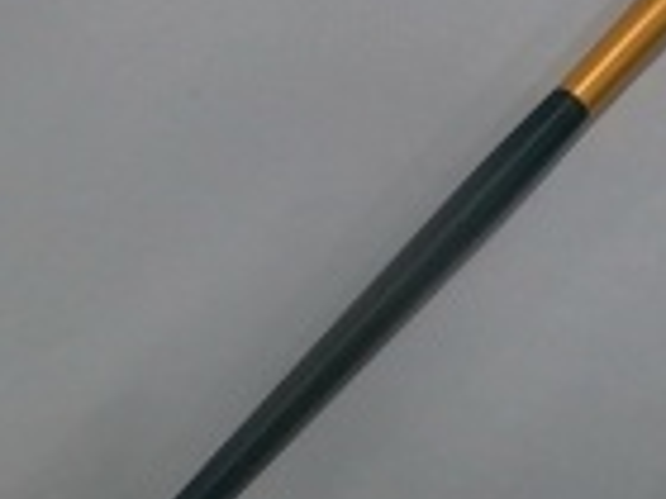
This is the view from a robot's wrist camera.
1. depth of the makeup brush at 425,249
6.5 in.
